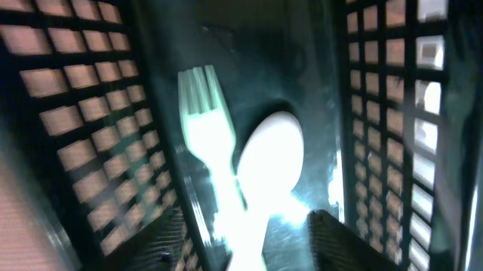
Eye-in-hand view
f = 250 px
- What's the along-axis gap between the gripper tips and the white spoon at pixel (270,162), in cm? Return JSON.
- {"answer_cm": 5.0}
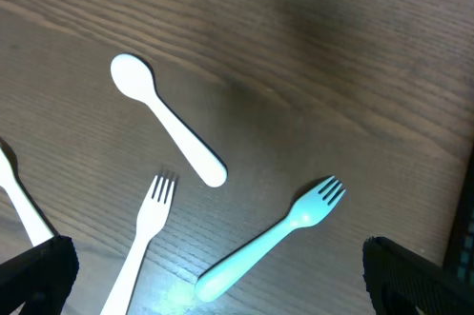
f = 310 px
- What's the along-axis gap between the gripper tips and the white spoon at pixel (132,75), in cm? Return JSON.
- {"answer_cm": 22.4}
